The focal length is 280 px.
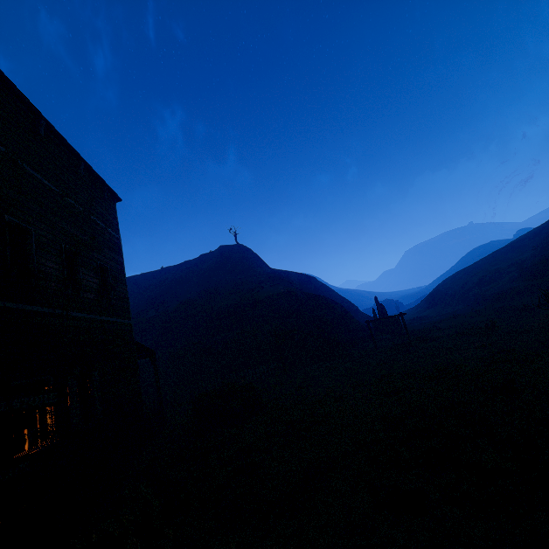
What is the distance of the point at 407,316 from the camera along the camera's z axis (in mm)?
51347

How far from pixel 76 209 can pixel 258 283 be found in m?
27.8

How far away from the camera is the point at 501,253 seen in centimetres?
4716

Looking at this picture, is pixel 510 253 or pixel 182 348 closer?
pixel 182 348

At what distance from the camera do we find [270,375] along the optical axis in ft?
60.9

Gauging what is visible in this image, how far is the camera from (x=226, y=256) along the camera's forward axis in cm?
5139

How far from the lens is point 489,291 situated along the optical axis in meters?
32.5

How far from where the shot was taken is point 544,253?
100 feet

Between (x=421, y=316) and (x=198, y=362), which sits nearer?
(x=198, y=362)

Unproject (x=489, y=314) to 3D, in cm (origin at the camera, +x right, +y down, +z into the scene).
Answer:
(1925, 357, 2513)

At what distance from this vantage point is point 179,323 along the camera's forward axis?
97.4 feet

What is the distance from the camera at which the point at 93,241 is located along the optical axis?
1056cm

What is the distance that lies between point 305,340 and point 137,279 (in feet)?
142

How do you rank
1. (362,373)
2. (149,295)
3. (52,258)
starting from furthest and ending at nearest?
(149,295) → (362,373) → (52,258)

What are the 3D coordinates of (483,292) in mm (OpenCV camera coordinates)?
(25223, 2160, 33736)

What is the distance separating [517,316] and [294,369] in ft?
53.9

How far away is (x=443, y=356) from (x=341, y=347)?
10.2m

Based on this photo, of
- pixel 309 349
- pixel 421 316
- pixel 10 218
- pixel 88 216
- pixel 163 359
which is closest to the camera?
pixel 10 218

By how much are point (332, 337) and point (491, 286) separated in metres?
24.7

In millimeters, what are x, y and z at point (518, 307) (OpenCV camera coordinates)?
(20830, 2796, 23876)

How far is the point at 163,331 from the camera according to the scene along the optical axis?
99.3 feet

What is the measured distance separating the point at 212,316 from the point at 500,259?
46.8 metres

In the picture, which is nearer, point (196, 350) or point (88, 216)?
point (88, 216)
